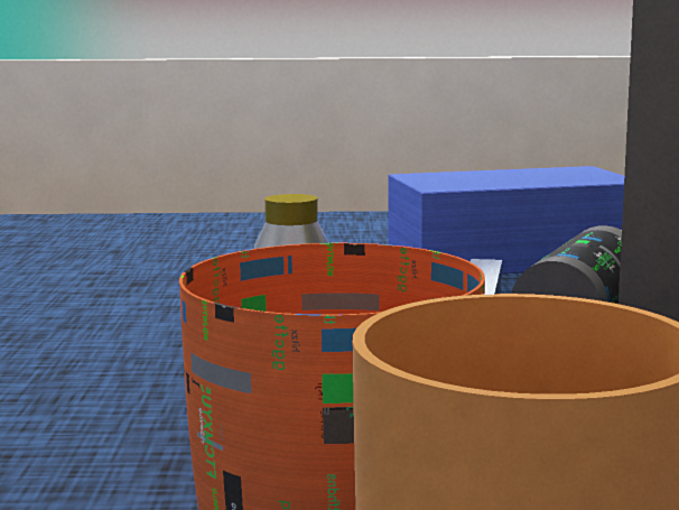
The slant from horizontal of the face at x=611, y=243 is 28°.
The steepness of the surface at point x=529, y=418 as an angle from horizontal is 90°.
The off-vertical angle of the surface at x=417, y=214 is 0°.
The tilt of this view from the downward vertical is 77°.
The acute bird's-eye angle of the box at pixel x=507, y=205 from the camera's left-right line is 12°.
